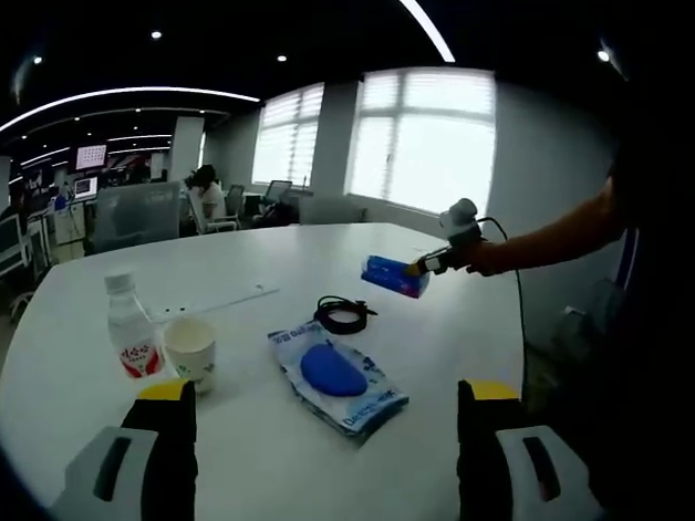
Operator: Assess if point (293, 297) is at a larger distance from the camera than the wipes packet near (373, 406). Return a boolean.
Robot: true
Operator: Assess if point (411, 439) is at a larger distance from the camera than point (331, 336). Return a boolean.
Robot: false
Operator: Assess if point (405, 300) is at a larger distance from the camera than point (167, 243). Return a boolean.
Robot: false
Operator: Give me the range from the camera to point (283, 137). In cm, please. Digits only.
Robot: 341.9
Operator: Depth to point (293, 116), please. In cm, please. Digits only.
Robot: 316.8
